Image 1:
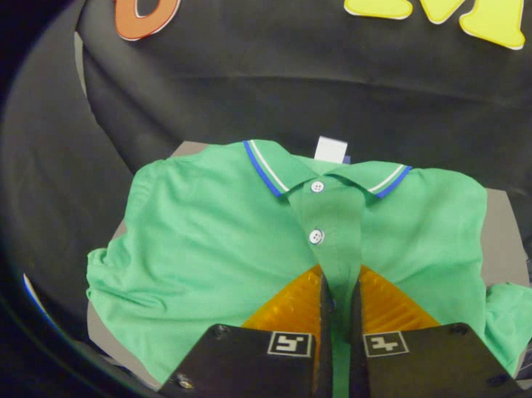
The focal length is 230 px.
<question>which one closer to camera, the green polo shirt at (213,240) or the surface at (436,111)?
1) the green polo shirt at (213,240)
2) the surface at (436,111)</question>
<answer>1</answer>
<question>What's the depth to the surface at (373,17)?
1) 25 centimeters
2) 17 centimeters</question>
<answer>1</answer>
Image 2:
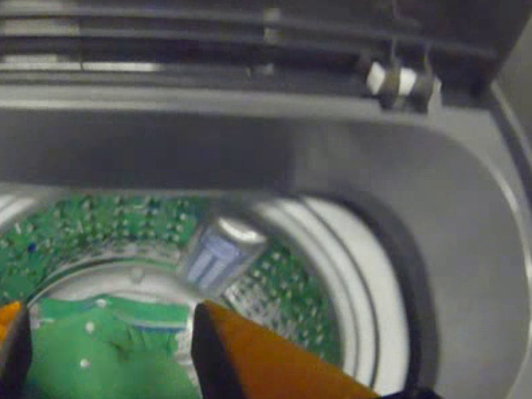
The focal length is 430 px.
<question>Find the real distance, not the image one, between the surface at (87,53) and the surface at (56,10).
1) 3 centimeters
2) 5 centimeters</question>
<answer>1</answer>
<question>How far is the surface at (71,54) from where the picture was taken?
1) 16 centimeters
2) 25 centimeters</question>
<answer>1</answer>
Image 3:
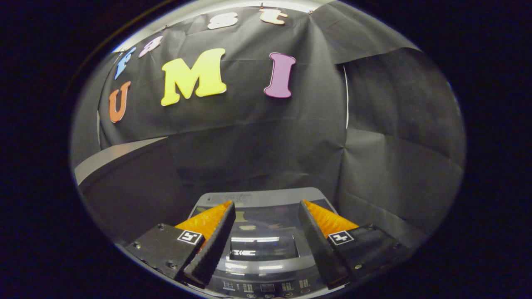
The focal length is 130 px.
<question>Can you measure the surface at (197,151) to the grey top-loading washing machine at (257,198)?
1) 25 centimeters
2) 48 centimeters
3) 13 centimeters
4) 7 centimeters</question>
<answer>2</answer>
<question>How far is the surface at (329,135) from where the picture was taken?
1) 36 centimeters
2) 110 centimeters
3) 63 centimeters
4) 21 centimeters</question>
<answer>3</answer>
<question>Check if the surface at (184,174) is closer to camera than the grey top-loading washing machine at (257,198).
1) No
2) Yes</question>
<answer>1</answer>
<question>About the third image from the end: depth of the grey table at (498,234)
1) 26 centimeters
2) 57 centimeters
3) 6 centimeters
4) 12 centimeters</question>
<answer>4</answer>
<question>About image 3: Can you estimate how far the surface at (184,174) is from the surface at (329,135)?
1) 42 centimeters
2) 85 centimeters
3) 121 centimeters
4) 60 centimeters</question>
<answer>2</answer>
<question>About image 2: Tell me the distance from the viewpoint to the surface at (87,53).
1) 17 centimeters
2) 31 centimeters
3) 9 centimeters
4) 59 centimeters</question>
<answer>1</answer>
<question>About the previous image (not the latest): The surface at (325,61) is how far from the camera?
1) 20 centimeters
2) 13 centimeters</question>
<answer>1</answer>
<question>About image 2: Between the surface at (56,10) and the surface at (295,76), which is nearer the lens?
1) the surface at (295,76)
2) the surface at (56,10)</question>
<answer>2</answer>
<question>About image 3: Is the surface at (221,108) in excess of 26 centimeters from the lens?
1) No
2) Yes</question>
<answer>2</answer>
